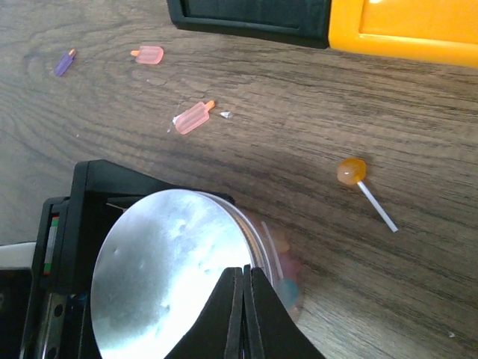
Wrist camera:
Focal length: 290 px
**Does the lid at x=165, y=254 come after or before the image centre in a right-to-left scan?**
after

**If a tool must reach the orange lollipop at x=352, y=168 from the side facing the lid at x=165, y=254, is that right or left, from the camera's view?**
left

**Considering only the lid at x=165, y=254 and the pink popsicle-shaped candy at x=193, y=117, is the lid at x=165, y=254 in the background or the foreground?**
the foreground

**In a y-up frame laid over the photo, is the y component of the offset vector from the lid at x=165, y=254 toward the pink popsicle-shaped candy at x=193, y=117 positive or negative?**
positive

